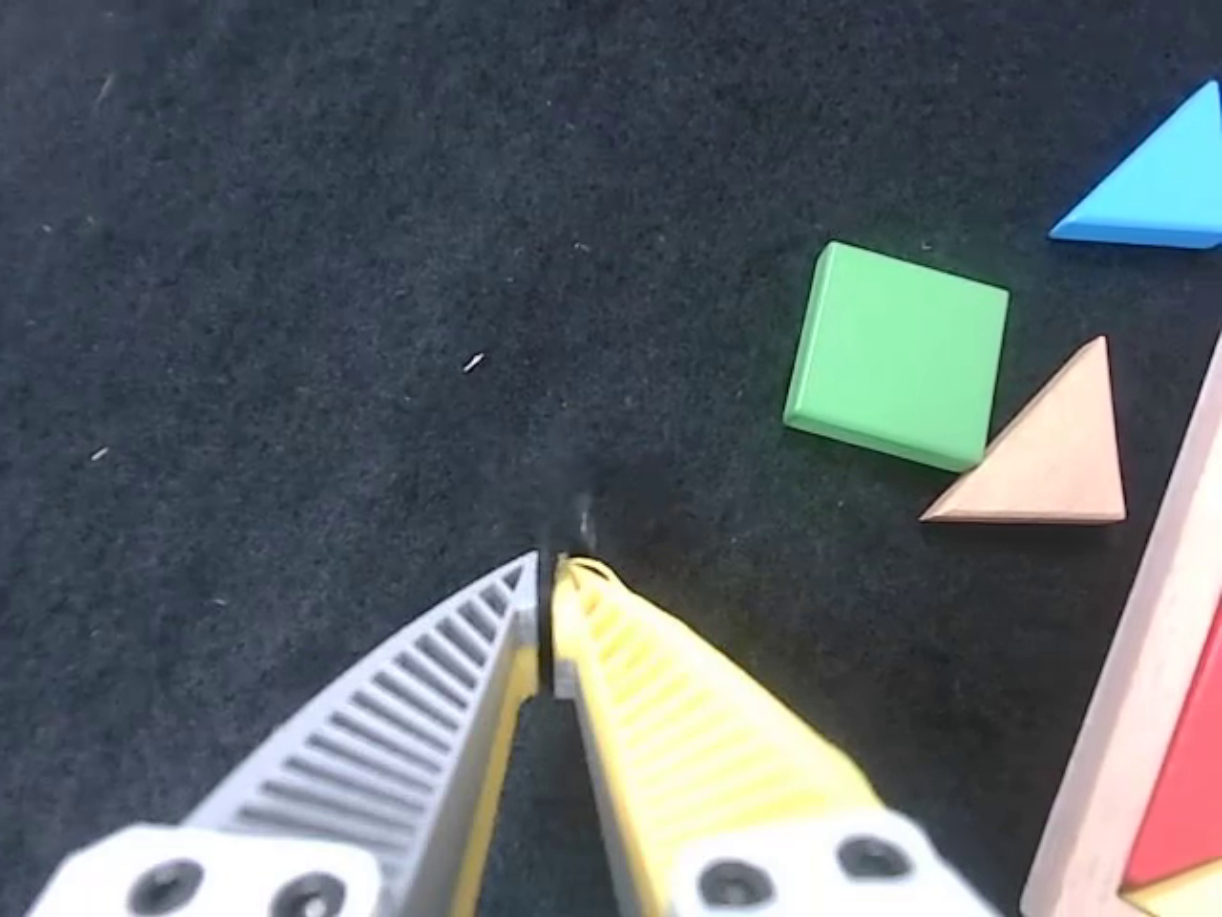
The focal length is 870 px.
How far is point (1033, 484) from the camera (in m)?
0.153
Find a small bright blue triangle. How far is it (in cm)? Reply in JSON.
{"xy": [1159, 199], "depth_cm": 16.6}
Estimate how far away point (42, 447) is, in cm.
15.5
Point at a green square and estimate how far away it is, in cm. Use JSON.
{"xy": [902, 339], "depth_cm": 15.6}
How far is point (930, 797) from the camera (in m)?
0.147
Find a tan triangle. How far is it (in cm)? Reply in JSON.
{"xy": [1051, 469], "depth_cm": 15.4}
